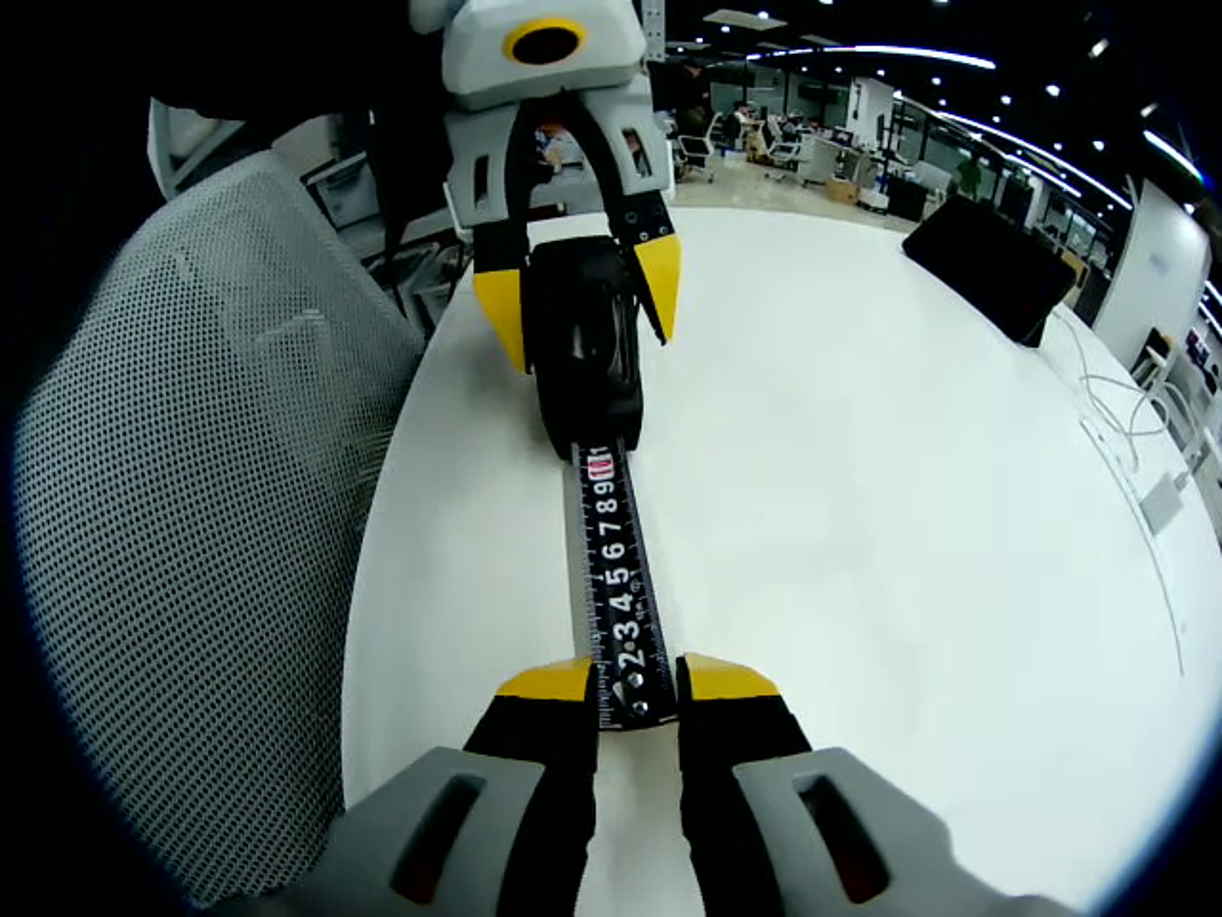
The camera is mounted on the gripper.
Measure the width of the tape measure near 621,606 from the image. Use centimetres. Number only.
2.2

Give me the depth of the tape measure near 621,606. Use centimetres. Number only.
12.7

